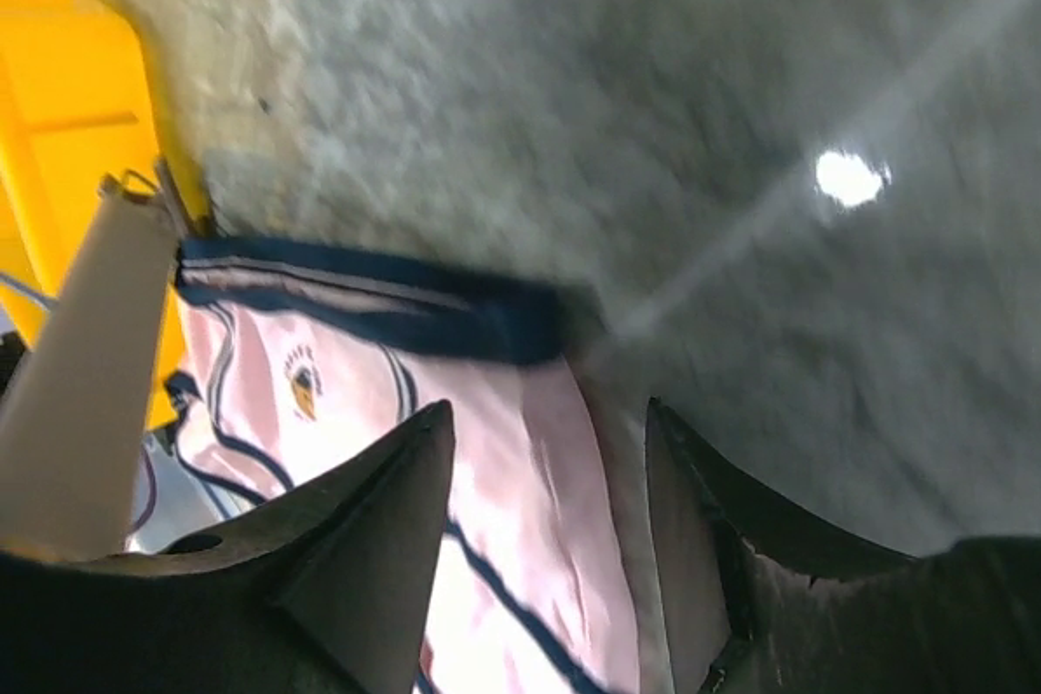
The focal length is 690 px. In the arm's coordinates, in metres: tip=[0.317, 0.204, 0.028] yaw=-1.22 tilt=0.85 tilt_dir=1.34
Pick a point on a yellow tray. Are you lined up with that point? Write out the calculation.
Yellow tray: pixel (75, 93)
Going straight down, the gripper lands at: (602, 388)
Gap right in the image: about -0.257 m
Gap up in the image: about 0.049 m
Image right, in the arm's axes = (cos(yaw), sin(yaw)) = (cos(-1.22), sin(-1.22)) = (0.344, -0.939)
Image up, in the arm's axes = (-sin(yaw), cos(yaw)) = (0.939, 0.344)
Move = gap right * image right + gap up * image up = -0.257 * (0.344, -0.939) + 0.049 * (0.939, 0.344) = (-0.042, 0.258) m
Goal = tip + move = (0.317, 0.204) + (-0.042, 0.258) = (0.275, 0.462) m
Distance to move = sqrt((-0.042)^2 + 0.258^2) = 0.261 m
Lined up (within 0.02 m)? 0.261 >= 0.02, so no
